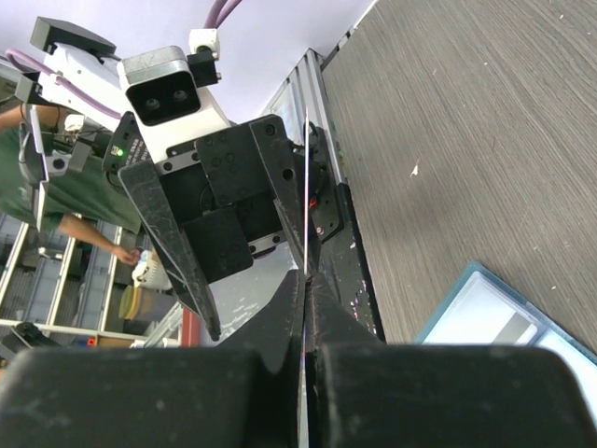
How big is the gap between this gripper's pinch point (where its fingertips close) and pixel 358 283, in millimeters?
334

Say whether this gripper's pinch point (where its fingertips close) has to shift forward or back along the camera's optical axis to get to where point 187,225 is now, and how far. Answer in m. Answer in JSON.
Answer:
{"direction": "forward", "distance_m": 0.124}

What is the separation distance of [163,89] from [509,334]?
0.295 meters

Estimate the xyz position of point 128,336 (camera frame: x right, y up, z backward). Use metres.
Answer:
(-1.470, -0.973, -3.515)

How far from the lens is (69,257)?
3596 millimetres

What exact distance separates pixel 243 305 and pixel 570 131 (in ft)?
1.775

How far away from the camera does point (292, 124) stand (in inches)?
28.92

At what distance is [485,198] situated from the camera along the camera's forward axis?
14.24 inches

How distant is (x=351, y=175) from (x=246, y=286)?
11.36 inches

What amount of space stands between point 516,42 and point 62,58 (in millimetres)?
467

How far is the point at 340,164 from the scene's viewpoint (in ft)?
1.894

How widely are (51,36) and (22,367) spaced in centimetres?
51.7

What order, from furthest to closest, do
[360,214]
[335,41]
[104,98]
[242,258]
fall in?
[335,41]
[360,214]
[104,98]
[242,258]

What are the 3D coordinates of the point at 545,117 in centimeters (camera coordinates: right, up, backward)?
(21.0, 9.1, -33.5)

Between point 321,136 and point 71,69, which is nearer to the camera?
point 71,69

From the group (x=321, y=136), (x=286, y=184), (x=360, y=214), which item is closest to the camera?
(x=286, y=184)

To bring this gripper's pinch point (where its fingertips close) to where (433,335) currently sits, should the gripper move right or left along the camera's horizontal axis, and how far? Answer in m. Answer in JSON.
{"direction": "right", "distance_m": 0.116}

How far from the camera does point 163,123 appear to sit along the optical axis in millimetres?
277

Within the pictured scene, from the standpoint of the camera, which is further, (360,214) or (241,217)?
(360,214)

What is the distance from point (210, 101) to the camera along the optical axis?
0.284 m

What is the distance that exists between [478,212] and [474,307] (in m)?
0.096

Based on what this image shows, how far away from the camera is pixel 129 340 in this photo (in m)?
3.515

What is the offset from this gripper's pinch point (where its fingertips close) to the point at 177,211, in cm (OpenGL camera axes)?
(-8.2, 2.8, -12.3)

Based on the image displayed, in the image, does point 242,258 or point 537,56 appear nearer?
point 242,258

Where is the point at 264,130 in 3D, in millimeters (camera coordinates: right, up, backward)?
(-22, 62, -267)

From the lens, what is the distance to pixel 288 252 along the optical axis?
62.1 centimetres

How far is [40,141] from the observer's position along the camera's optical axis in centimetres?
71.4
